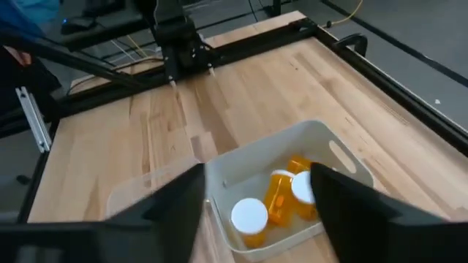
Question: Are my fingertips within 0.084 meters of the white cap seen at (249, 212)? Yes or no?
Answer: No

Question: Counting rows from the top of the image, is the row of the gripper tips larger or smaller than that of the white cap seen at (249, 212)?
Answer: Smaller

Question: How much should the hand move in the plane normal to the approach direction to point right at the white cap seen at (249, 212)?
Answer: 0.002 meters right / 0.137 meters down

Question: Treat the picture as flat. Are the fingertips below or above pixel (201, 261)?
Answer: Above

